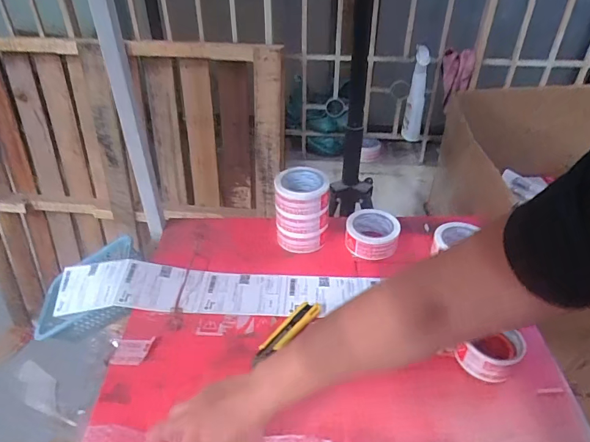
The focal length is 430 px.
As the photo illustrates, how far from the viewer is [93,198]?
1491mm

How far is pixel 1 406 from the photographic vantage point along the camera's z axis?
1.55m

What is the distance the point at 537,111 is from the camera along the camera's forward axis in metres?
1.29

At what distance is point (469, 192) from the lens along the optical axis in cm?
132.4

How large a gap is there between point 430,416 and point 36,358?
5.102 ft

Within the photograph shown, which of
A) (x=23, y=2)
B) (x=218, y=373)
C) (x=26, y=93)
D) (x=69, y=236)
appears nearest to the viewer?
(x=218, y=373)

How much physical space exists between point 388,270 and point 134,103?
86.7 cm

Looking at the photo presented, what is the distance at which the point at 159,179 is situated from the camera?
1411mm

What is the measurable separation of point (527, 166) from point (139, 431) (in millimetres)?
1267

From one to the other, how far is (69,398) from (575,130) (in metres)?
1.90

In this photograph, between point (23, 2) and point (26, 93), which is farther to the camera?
point (26, 93)

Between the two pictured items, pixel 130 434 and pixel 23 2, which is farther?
pixel 23 2

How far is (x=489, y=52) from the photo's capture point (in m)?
1.29

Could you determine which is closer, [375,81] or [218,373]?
[218,373]

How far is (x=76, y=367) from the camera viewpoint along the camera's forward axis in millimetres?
1595

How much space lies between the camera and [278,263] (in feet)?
2.89

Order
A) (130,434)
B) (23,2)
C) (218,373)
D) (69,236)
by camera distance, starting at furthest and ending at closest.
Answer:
(69,236) → (23,2) → (218,373) → (130,434)

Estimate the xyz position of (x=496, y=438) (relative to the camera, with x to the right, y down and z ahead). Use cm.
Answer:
(27.3, 29.4, 57.8)

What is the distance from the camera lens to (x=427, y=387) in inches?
24.98

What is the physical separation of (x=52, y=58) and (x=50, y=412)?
116.0 cm

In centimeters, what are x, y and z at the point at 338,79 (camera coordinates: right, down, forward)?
(14.2, -46.9, 141.0)

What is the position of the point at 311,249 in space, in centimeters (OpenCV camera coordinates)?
(3.4, 5.8, 87.6)

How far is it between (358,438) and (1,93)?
1.42 meters
